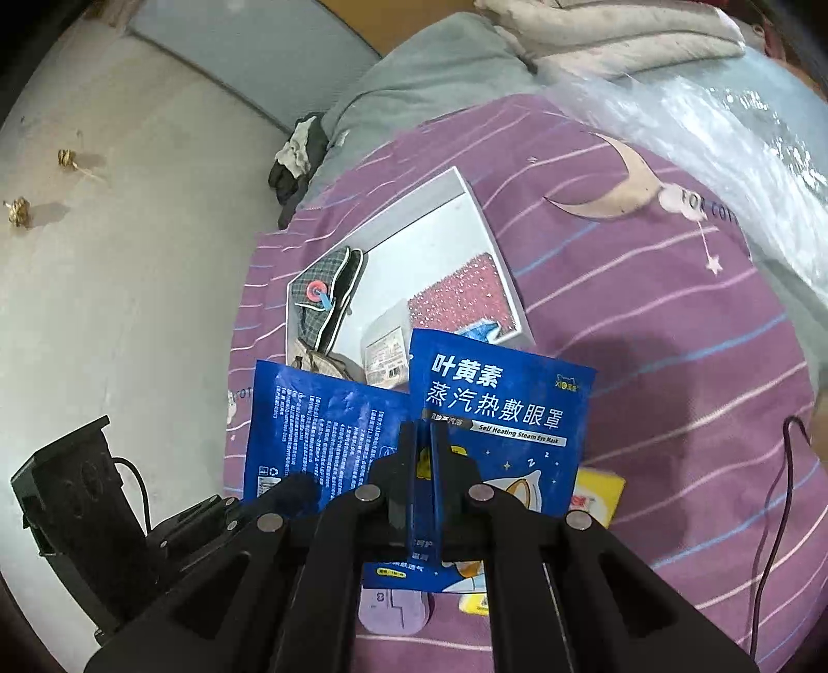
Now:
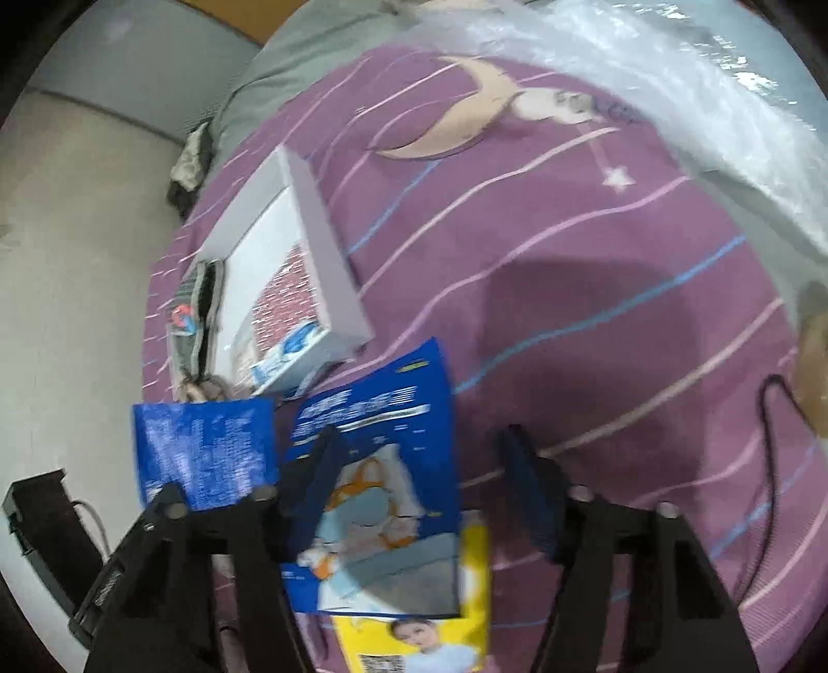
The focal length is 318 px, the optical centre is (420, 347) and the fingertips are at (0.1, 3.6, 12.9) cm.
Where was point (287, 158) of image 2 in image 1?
[463, 179]
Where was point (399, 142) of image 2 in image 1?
[572, 199]
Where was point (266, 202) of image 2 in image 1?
[426, 211]
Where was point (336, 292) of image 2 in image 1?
[517, 304]
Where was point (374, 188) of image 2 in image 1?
[545, 229]
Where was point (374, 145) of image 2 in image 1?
[551, 195]
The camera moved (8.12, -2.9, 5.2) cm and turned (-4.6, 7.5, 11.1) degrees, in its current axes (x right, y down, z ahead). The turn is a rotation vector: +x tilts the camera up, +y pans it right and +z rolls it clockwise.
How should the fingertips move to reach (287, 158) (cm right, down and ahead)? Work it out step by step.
In image 1: (463, 179)
Lens distortion: too large to triangulate
Depth ≈ 20.7 cm
Right of the camera ≈ -10.8 cm
Down from the camera ≈ -15.2 cm
Offset = (right, down, depth) - fingertips = (-10.8, -15.2, 20.7) - (0.1, 3.6, 12.9) = (-10.9, -18.8, 7.8) cm
Between the fingers? no
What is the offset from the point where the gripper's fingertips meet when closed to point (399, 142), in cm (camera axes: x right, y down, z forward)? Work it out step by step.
In image 1: (572, 199)
Lens distortion: too large to triangulate
Depth ≈ 17.0 cm
Right of the camera ≈ -1.4 cm
Down from the camera ≈ -12.9 cm
Offset = (right, down, depth) - fingertips = (-1.4, -12.9, 17.0) - (0.1, 3.6, 12.9) = (-1.5, -16.5, 4.1) cm
Between the fingers? no
